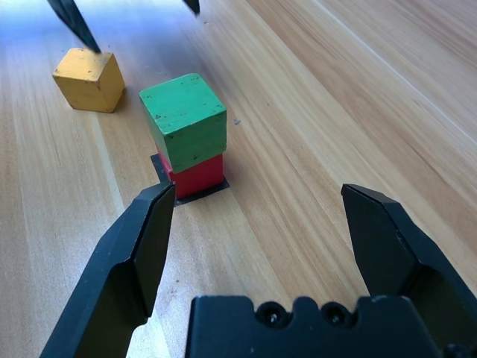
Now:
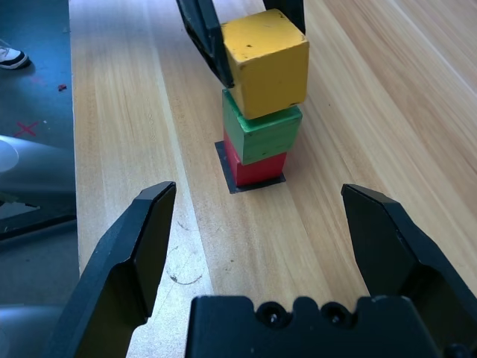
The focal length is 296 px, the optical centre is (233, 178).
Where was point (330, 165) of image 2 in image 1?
[274, 164]
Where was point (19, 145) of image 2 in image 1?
out of view
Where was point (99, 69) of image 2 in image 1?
[18, 94]
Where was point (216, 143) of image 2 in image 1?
[152, 157]
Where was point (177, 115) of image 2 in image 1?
[107, 132]
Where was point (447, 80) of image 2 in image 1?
[378, 70]
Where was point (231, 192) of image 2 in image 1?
hidden
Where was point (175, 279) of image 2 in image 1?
hidden
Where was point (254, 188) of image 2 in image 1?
[196, 198]
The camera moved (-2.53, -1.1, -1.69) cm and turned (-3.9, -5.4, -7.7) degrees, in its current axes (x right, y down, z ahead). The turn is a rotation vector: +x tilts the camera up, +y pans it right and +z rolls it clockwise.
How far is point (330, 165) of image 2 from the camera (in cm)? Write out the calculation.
Same point in image 1: (274, 164)
Lens distortion: small
Without the rotation = (274, 164) rotated by (3.9, 5.4, 7.7) degrees = (306, 151)
Parallax in x = 306 - 330 = -24 px
Pixels from centre = 306 - 233 = 73 px
Depth = (focal length * move right - pixels from centre * move ahead) / parallax = (296 * (-2.53) - 73 * (-1.69)) / (-24) = (-748.88 - (-123.37)) / (-24) = -625.51 / (-24) = 26.1 cm
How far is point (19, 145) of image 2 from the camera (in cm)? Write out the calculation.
Same point in image 1: out of view, so can't triangulate
Depth by eye ≈ 42.1 cm
